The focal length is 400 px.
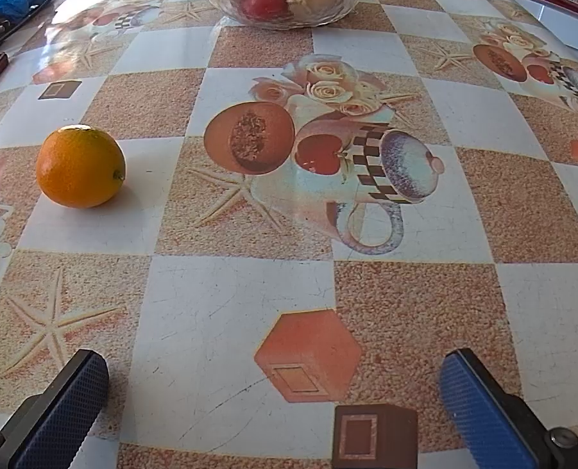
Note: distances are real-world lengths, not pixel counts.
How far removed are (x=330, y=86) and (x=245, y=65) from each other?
0.053 meters

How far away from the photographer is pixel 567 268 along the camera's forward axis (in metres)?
0.135

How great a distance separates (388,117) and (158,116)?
115 millimetres

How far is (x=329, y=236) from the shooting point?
14.1cm

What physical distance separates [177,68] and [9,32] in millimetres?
198

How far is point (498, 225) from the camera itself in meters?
0.148

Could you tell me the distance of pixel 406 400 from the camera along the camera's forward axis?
106 mm

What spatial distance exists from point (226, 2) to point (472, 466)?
0.908 feet

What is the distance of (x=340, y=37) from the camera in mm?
243

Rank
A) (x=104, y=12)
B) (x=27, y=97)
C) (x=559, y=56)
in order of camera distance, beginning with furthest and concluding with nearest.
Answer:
(x=104, y=12) → (x=559, y=56) → (x=27, y=97)

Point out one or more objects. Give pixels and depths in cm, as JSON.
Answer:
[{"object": "orange", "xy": [81, 166], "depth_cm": 12.8}]

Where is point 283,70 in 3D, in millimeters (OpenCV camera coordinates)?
(-2, -93, 210)

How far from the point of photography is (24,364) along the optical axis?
105mm

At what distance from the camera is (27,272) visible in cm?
12.7

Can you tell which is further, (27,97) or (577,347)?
(27,97)

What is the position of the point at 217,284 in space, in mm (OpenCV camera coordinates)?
(-24, 17, 128)

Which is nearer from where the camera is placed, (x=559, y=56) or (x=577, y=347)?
(x=577, y=347)

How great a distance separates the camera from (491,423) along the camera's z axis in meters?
0.076
